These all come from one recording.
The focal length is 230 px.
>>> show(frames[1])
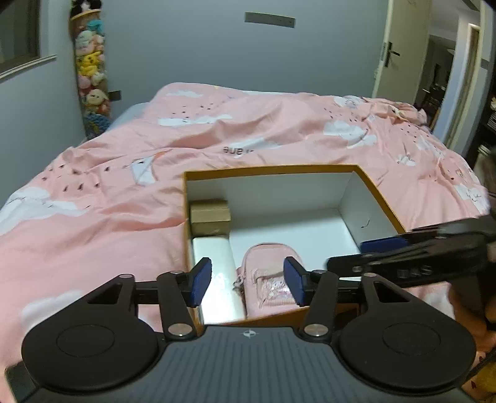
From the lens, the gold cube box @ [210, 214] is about 338 millimeters away.
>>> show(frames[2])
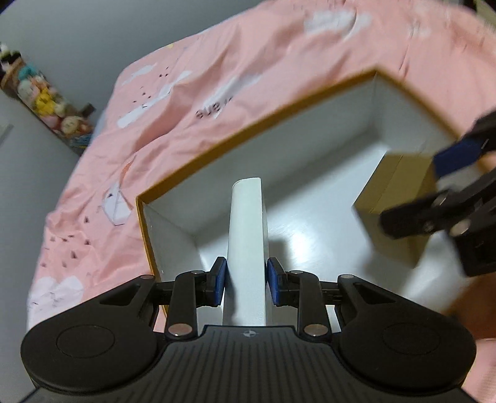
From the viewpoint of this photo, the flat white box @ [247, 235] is 148 millimeters away.
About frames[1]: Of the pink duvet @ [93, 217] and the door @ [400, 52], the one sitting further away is the door.
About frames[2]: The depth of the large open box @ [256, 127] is 201 millimeters.
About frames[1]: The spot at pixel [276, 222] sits 412 millimeters from the camera.
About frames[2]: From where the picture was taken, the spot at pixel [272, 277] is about 120 millimeters away.
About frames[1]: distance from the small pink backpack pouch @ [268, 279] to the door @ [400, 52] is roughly 2309 millimeters
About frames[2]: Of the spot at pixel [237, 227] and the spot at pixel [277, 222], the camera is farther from the spot at pixel [277, 222].
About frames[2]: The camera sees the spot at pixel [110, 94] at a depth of 1457 millimeters.
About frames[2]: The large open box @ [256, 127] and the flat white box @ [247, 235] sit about 105 millimeters from each other.
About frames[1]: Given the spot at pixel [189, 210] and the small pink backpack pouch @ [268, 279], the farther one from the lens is the spot at pixel [189, 210].
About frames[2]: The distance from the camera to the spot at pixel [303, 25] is 418 millimeters.
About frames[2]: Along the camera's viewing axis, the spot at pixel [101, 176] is 377 millimeters out.
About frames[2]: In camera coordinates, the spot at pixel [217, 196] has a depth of 251 millimeters.
